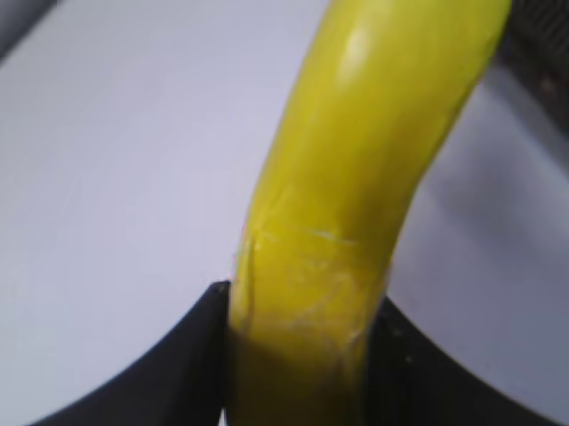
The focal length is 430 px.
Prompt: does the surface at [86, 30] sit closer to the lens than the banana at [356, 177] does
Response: no

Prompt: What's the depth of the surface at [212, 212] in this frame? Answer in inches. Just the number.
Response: 11.8

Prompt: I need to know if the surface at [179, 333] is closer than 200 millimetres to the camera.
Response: yes

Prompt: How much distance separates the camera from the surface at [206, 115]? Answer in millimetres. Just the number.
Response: 302

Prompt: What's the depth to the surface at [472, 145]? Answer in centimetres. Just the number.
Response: 24.4

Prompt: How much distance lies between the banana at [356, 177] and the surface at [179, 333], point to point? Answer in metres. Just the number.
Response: 0.048

